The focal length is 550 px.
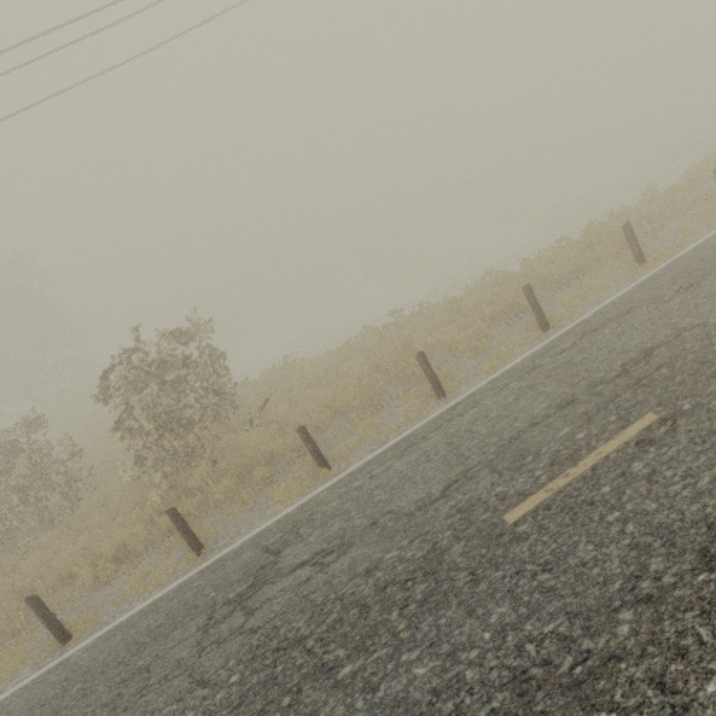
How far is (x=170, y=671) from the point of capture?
7419mm

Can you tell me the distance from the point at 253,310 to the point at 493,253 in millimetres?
24359

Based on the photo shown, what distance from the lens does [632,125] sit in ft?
99.3

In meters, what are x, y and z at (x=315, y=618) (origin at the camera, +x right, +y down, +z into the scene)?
(-0.46, 2.97, 6.77)

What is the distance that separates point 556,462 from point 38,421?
52.8ft

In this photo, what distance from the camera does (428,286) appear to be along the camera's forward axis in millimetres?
20768

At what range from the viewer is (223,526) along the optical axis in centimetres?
1090

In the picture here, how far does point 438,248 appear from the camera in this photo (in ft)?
87.8

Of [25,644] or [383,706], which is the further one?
[25,644]

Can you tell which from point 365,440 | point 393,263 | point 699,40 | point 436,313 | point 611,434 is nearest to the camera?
point 611,434

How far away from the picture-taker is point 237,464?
12302 mm

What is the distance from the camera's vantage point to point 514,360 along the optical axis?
1017 centimetres

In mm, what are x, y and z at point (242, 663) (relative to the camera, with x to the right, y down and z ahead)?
(-1278, 3443, 6794)

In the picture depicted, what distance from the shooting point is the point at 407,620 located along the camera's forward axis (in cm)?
596

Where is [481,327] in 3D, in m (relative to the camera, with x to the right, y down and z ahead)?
(2.86, -0.73, 12.46)

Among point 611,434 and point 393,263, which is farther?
point 393,263

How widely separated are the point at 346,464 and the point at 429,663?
5.18 m

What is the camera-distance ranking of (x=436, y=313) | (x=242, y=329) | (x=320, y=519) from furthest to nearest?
1. (x=242, y=329)
2. (x=436, y=313)
3. (x=320, y=519)

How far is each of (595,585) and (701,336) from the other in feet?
13.9

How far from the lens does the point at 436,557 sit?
21.4 ft

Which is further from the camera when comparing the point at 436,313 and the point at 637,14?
the point at 637,14
